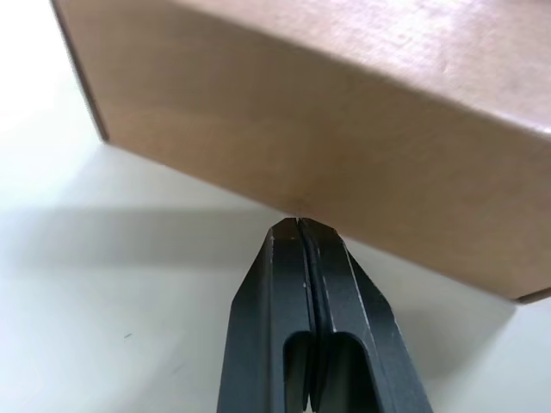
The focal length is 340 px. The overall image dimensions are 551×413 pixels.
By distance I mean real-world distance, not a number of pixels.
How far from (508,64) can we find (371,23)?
2.8cm

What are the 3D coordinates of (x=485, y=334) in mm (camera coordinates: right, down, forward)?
(62, 37, 98)

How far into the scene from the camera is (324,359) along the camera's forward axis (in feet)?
0.20

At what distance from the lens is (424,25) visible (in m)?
0.07

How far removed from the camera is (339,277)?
0.217ft

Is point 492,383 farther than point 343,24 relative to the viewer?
Yes

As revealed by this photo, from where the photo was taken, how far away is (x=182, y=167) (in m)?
0.10

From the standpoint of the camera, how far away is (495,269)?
0.302ft

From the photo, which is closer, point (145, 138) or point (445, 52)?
point (445, 52)

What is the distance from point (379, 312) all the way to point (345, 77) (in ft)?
0.14

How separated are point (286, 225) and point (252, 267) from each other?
12 millimetres

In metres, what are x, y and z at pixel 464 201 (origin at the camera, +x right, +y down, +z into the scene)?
(0.040, -0.001, 0.072)

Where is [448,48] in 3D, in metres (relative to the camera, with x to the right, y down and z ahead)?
(0.033, -0.030, 0.063)

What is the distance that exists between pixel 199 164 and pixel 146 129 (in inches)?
0.67

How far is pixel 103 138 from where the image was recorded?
0.343 ft

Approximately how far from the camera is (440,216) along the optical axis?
7.9cm

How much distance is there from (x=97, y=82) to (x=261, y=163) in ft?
0.15

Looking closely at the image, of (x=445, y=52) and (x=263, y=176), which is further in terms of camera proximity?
(x=263, y=176)

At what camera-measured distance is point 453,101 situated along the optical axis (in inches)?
2.25

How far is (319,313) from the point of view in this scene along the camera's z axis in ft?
0.20

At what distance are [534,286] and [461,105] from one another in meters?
0.07
